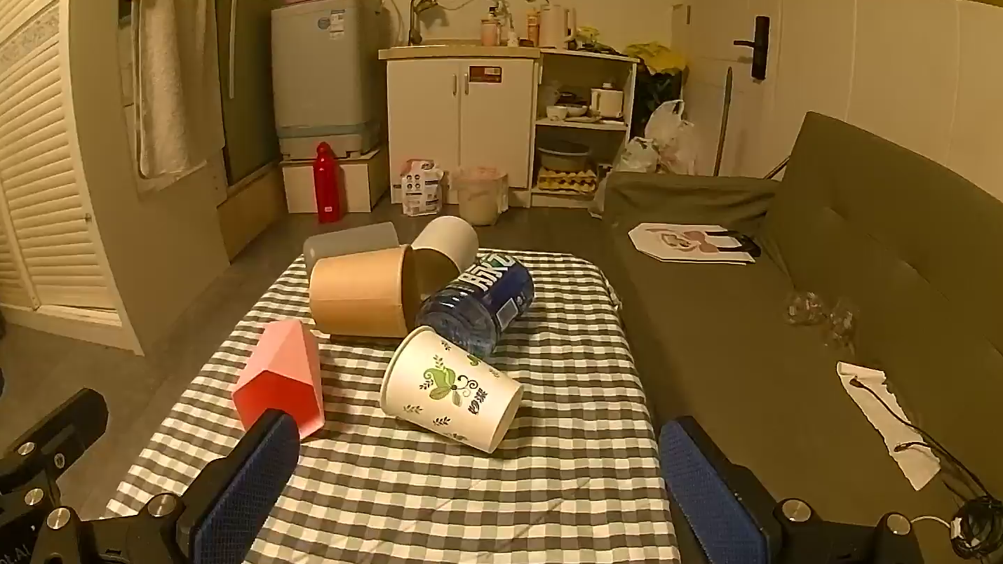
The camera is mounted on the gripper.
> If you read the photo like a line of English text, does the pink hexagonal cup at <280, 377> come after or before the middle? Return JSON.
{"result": "before"}
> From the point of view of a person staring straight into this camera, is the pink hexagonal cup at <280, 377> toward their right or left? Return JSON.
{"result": "right"}
